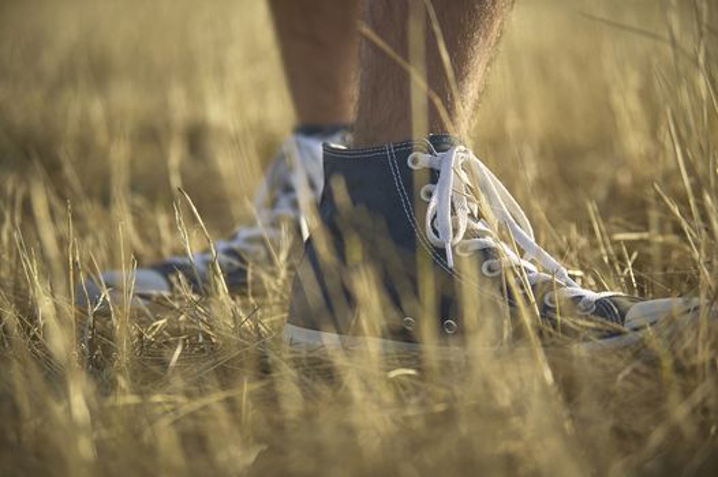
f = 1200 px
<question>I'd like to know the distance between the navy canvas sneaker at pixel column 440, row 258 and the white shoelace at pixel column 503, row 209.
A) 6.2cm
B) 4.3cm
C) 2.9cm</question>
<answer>A) 6.2cm</answer>
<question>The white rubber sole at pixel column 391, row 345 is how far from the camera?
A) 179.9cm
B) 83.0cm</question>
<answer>B) 83.0cm</answer>
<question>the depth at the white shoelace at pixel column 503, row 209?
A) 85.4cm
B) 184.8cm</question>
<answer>A) 85.4cm</answer>
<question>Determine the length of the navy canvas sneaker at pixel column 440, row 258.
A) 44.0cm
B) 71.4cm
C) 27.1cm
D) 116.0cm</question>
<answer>C) 27.1cm</answer>
